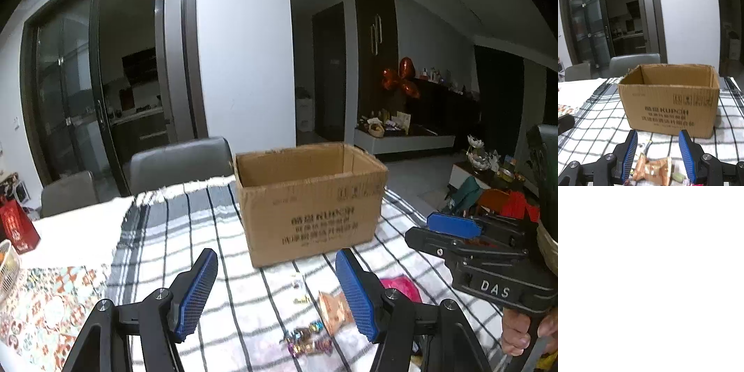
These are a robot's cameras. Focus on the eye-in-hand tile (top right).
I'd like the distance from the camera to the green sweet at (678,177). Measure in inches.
8.4 inches
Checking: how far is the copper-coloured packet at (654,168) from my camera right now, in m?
0.219 meters
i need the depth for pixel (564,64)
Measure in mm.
1846 millimeters
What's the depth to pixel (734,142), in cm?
26.1 centimeters
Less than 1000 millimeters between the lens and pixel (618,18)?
nope
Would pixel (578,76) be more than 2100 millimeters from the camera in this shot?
nope
